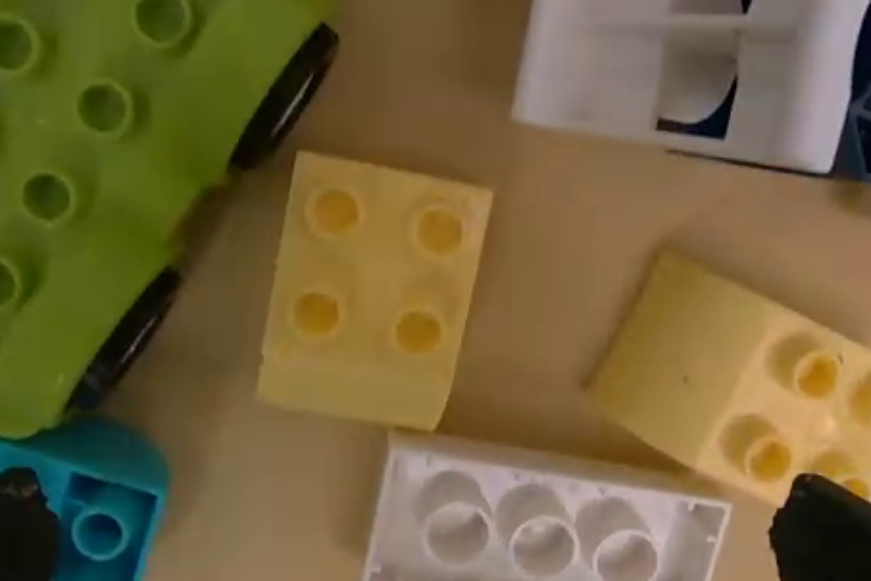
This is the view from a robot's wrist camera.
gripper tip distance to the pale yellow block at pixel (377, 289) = 3.8 centimeters
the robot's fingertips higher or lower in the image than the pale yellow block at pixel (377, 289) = lower
